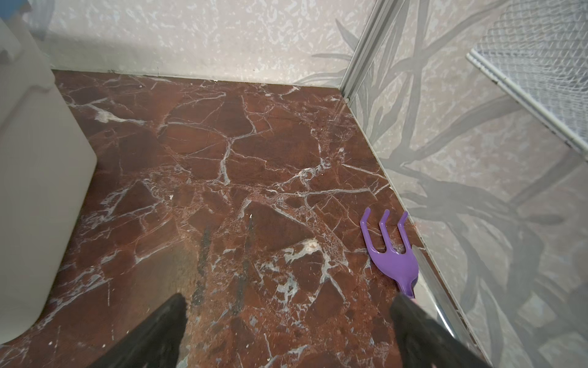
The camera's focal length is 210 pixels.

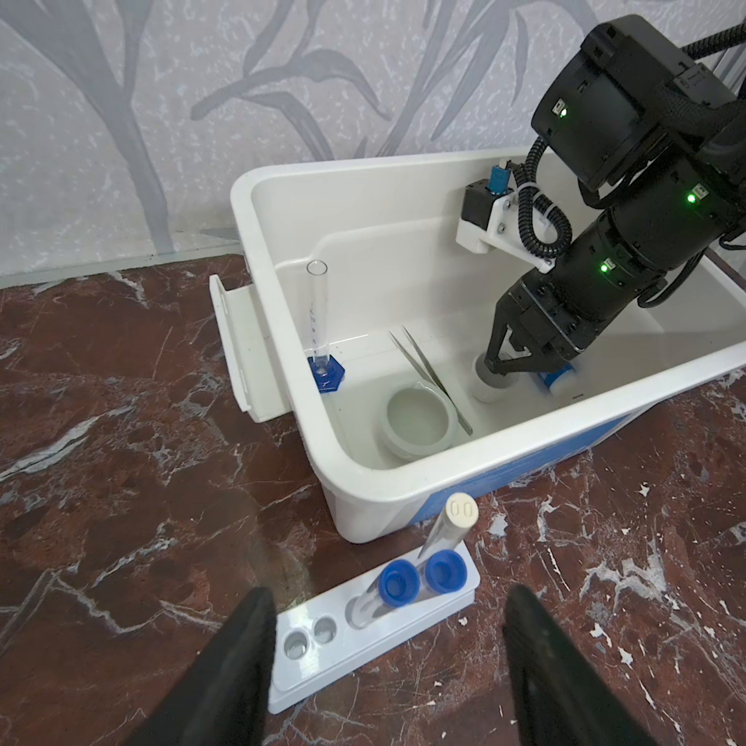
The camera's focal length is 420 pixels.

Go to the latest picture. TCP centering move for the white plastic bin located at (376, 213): Left by 1 centimeter, then up by 4 centimeters
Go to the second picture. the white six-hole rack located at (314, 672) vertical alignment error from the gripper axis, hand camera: Down by 17 centimeters
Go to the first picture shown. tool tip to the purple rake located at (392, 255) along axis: 15 centimeters
